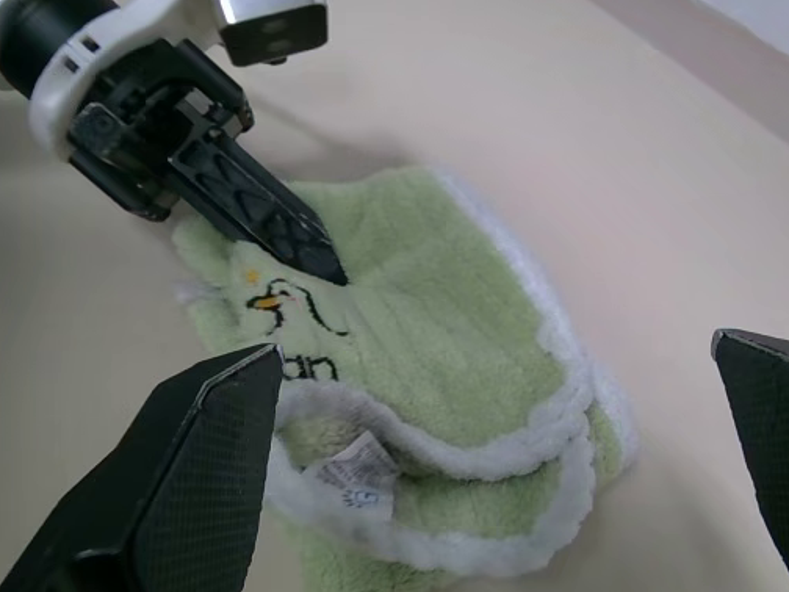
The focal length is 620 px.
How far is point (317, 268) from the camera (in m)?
0.224
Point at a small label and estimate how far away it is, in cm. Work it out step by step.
Pixel: (357, 478)
Opposite edges: (338, 505), (384, 451)
Apparent size = sqrt((384 - 338)^2 + (505 - 451)^2) = 71 px
True size ≈ 2.0 cm
Distance = focal length * true size / apparent size = 620 * 2.0 / 71 = 17.5 cm
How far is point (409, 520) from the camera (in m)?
0.174
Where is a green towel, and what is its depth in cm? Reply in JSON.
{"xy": [448, 356], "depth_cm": 21.3}
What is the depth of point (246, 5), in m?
0.195
